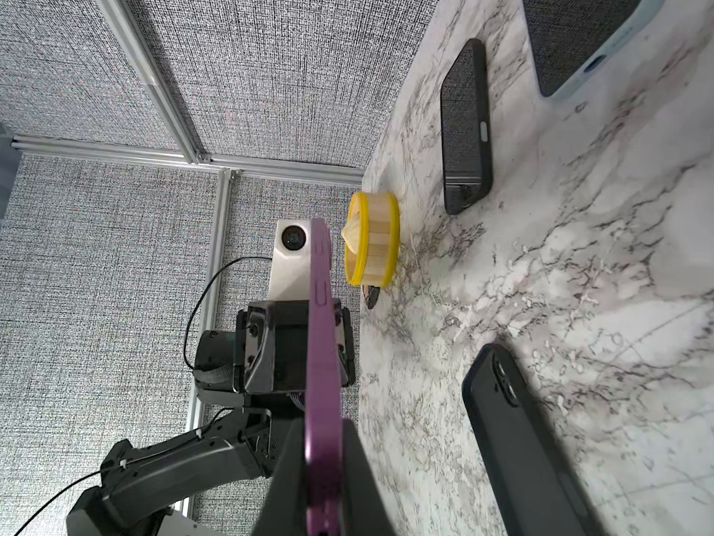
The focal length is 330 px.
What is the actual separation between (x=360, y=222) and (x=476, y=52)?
27.3 centimetres

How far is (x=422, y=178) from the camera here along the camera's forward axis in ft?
1.484

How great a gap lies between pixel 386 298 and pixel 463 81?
1.152 feet

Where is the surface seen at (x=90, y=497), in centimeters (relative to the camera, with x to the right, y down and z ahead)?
(-28.8, 23.2, 33.2)

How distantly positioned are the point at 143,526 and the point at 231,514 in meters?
0.439

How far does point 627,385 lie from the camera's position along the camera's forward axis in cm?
17.5

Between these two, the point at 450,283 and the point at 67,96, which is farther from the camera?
the point at 67,96

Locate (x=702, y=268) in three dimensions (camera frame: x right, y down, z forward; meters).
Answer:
(0.139, 0.000, 0.147)

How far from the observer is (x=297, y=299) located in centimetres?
28.2

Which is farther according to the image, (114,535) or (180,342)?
(180,342)

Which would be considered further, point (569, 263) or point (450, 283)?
point (450, 283)

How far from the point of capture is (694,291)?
0.149 metres

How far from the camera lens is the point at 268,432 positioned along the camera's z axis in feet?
1.140

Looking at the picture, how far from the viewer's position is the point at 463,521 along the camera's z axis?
0.313 m

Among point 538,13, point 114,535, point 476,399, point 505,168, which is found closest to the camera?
point 538,13

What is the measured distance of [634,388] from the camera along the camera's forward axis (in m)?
0.171

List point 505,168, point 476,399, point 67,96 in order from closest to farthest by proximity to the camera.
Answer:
point 505,168, point 476,399, point 67,96

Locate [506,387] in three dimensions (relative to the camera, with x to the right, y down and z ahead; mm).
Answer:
(111, 84, 260)

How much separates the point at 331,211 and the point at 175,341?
20.61 inches

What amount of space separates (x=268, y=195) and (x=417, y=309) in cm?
61.8

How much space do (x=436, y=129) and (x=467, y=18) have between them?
0.359 feet

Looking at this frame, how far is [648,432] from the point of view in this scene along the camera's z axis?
165mm

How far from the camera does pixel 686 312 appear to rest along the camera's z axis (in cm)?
15.2
